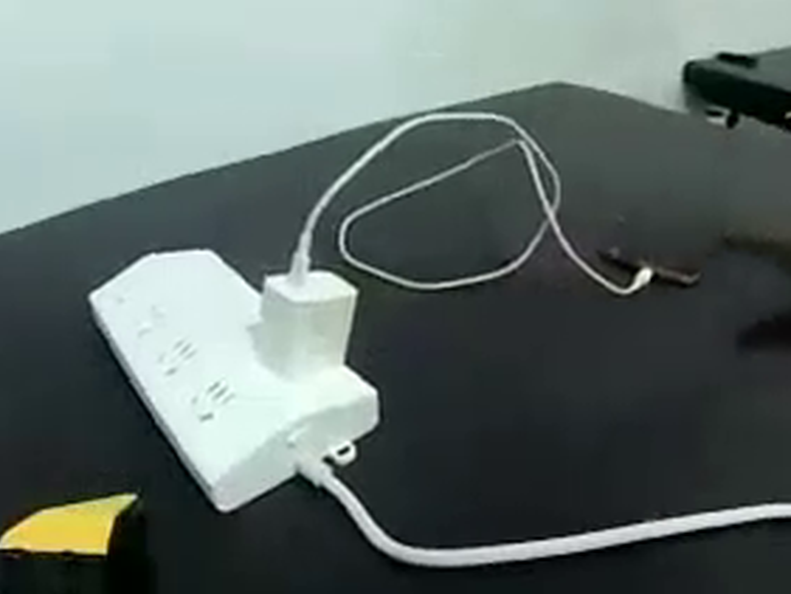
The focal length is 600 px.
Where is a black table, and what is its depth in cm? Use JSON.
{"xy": [696, 415], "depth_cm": 32.4}
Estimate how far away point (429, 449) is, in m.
0.30
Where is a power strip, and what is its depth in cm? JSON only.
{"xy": [223, 373], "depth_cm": 28.2}
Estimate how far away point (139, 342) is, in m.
0.30
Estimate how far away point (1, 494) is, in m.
0.22
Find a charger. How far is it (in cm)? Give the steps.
Pixel: (308, 325)
Endpoints: (294, 377), (313, 272)
Apparent size = sqrt((313 - 294)^2 + (377 - 272)^2) = 107 px
Physical size ≈ 5.5 cm
Depth = focal length * physical size / apparent size = 600 * 5.5 / 107 = 30.8 cm
